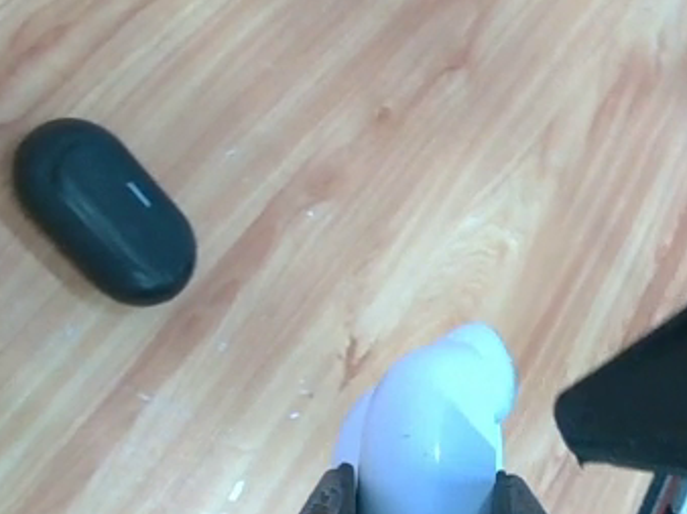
Input: Is the black oval case at (94, 200) more than 0.8 inches wide, edge to edge? Answer yes or no.
Output: Yes.
